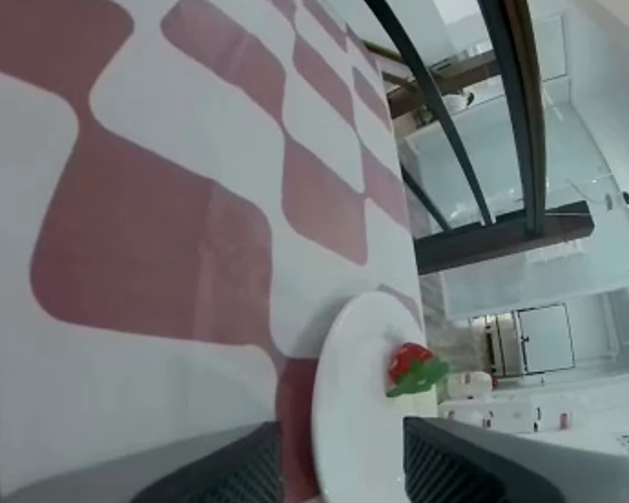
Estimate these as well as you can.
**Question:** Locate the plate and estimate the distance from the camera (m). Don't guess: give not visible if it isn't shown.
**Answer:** 356,414, 0.14m

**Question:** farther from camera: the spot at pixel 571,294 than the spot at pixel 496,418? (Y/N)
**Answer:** Y

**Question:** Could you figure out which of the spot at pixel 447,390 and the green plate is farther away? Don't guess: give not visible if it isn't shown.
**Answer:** not visible

